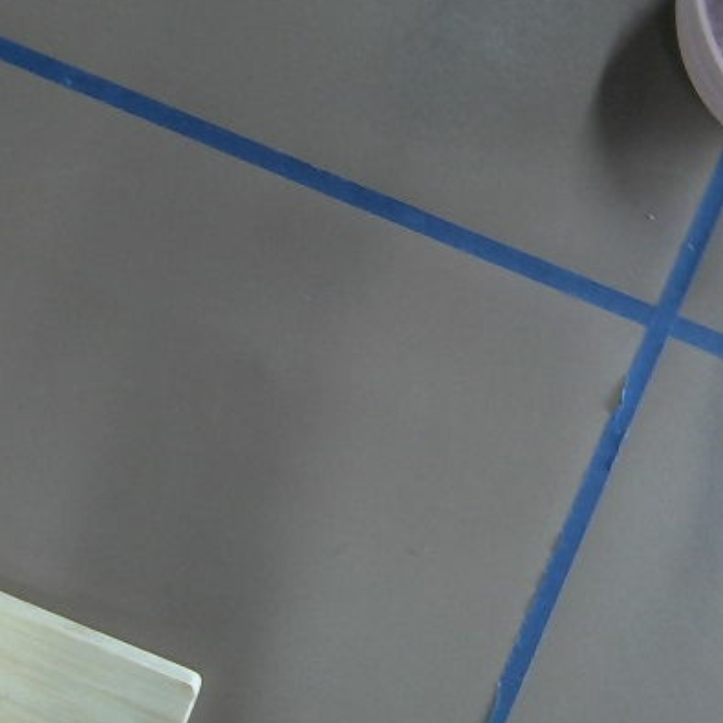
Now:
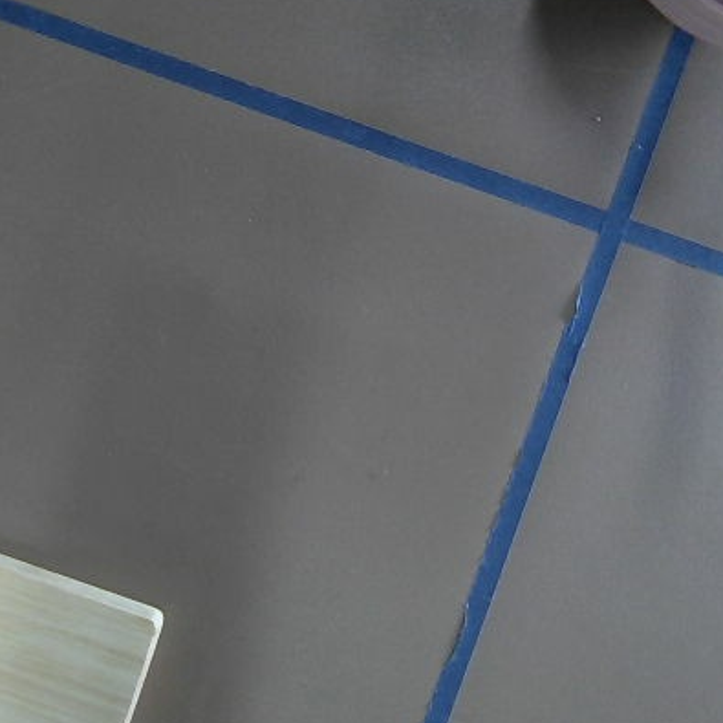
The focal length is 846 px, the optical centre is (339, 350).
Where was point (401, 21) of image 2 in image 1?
[464, 112]
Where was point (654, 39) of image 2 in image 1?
[710, 144]
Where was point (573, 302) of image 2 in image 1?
[618, 393]
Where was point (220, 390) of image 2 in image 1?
[269, 461]
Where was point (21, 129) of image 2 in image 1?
[90, 196]
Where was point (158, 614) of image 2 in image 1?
[196, 678]
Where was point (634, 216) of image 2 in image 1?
[681, 313]
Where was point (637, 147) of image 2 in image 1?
[688, 245]
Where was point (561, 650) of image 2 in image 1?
out of view
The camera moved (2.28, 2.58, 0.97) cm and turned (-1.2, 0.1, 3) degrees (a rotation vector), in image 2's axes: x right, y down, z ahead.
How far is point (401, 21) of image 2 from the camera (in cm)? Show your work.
In image 1: (464, 112)
Lens distortion: small
Corrected for the turn = (464, 112) rotated by (1.2, -0.1, -3) degrees = (450, 87)
Disparity in y = 87 - 21 = 66 px
Pixels from centre = 87 - 350 = -263 px
Depth = (focal length * move down - pixels from centre * move ahead) / disparity = (846 * 2.58 - (-263) * 0.97) / 66 = (2182.68 - (-255.11)) / 66 = 2437.79 / 66 = 36.9 cm
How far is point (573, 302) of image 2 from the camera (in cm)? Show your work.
In image 1: (618, 393)
Lens distortion: small
Corrected for the turn = (618, 393) rotated by (1.2, -0.1, -3) degrees = (618, 361)
Disparity in y = 361 - 302 = 59 px
Pixels from centre = 361 - 350 = 11 px
Depth = (focal length * move down - pixels from centre * move ahead) / disparity = (846 * 2.58 - 11 * 0.97) / 59 = (2182.68 - 10.67) / 59 = 2172.01 / 59 = 36.8 cm
